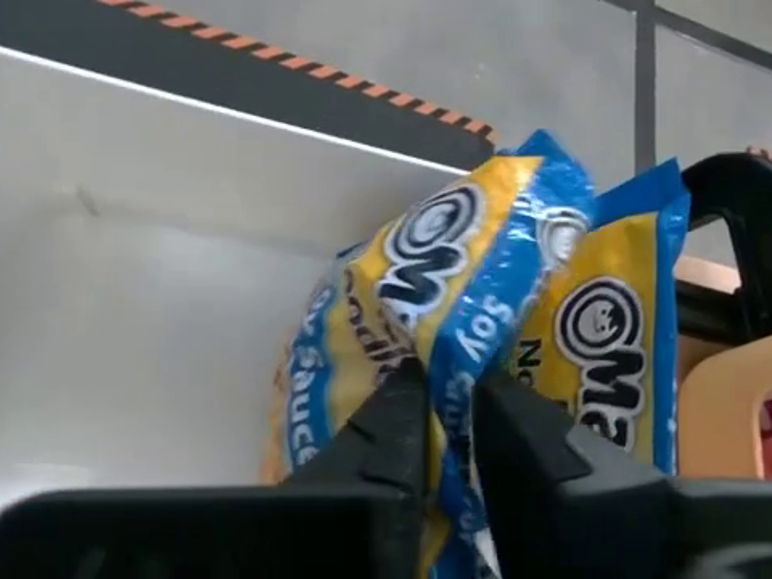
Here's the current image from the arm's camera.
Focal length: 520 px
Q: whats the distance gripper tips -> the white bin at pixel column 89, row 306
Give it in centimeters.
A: 14.1 centimeters
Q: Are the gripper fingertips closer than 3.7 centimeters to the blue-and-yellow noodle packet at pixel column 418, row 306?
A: Yes
